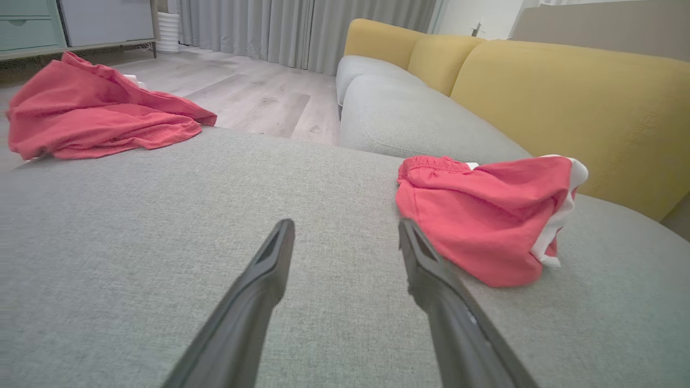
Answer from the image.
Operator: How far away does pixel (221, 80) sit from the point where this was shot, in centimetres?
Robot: 214.5 centimeters
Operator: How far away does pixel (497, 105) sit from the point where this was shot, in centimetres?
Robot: 109.2 centimeters
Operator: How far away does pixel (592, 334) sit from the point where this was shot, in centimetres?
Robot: 21.1 centimeters
